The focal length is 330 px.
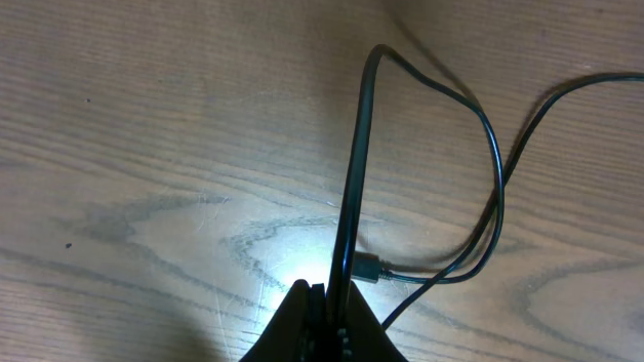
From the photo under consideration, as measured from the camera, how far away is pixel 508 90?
0.731ft

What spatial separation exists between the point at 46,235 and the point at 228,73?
176 mm

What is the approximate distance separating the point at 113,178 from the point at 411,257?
0.716ft

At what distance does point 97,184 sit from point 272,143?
126mm

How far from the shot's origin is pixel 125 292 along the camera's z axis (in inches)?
9.60

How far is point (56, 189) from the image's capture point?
23.3 centimetres

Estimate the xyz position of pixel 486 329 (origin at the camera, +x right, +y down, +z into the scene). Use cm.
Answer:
(12.4, 11.2, 24.7)

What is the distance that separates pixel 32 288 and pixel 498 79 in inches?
14.34

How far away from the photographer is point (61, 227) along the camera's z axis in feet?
0.778

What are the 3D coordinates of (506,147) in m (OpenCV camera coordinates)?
(0.127, -0.023, 0.228)

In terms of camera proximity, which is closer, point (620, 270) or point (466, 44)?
point (466, 44)

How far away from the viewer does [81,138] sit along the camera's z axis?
22.8cm

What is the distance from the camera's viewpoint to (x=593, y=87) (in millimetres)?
222

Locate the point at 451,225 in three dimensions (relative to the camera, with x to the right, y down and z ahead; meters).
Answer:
(0.092, 0.031, 0.236)

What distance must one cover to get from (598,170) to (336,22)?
0.209 meters

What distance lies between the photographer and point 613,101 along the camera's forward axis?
22.3 centimetres

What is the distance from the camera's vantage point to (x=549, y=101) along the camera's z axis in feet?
0.732

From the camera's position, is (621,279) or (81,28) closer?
(81,28)

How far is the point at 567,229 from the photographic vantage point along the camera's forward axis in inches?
9.30

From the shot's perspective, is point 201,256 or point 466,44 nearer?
point 466,44

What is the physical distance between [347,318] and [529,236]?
221 millimetres
